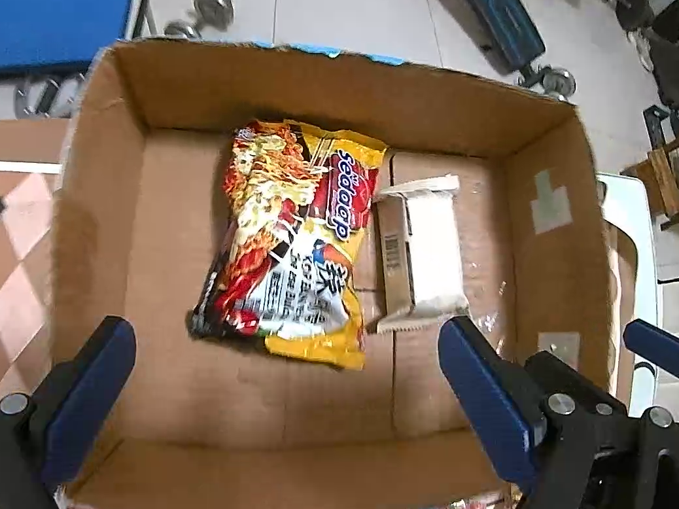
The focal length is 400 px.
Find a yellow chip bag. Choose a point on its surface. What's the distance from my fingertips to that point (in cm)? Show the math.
Where the fingertips would meet: at (283, 315), depth ≈ 13.1 cm
Yellow chip bag: at (298, 184), depth ≈ 25.4 cm
Ahead = object depth - fingertip depth = 25.4 - 13.1 = 12.3 cm
Right of the fingertips ≈ 0.9 cm
Down from the fingertips ≈ -5.1 cm
Distance = √(ahead² + right² + down²) = √(12.3² + 0.9² + (-5.1)²) = 13.3 cm
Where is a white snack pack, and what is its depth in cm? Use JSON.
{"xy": [414, 213], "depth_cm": 25.8}
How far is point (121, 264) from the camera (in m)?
0.251
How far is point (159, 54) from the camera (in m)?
0.204
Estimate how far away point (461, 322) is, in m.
0.103
